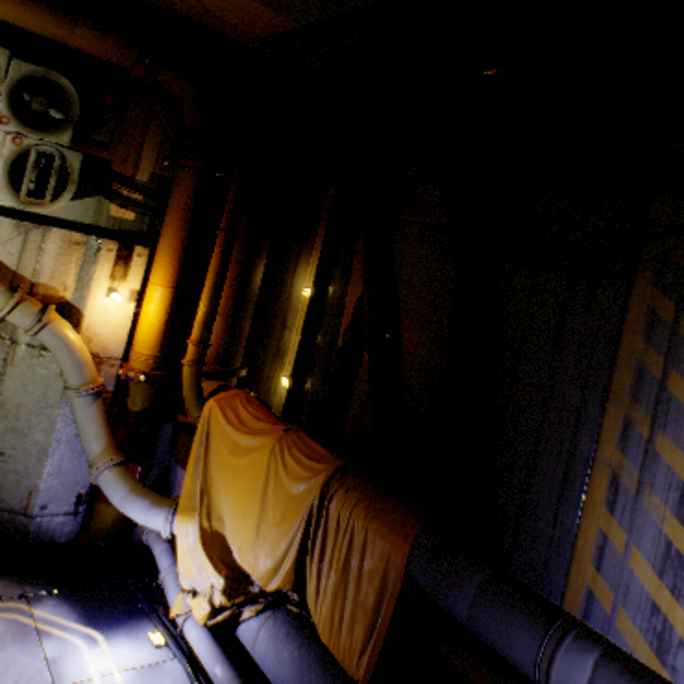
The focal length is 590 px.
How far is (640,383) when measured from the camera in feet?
16.6

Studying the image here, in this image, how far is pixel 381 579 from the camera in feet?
18.0

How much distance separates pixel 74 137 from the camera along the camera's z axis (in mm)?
7244

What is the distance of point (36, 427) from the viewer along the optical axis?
8.08 m

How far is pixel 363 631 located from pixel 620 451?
2.71m

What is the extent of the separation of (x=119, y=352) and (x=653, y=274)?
6618mm

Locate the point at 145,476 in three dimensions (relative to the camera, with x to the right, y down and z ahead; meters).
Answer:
(-2.72, 1.76, 8.79)

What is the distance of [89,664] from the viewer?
21.7 ft

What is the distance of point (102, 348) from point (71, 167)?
2.43 m

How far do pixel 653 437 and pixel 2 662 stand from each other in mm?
6350

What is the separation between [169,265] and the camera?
8120mm

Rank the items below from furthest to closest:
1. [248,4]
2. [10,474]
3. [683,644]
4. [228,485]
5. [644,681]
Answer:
[10,474]
[228,485]
[248,4]
[683,644]
[644,681]

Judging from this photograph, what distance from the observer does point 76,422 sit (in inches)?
309

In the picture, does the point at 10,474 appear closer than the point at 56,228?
No

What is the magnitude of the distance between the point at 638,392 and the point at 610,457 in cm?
61

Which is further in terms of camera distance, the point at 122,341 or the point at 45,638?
the point at 122,341

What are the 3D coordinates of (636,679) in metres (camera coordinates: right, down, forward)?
(1.81, 2.00, 3.95)

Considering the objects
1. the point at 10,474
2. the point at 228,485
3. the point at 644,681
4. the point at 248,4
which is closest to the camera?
the point at 644,681

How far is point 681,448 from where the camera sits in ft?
15.7

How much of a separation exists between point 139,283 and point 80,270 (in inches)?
29.9

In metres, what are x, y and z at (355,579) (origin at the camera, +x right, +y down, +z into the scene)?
(0.14, 2.06, 5.76)

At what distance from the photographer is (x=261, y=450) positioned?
7.04 meters

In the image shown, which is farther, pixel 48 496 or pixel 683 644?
pixel 48 496
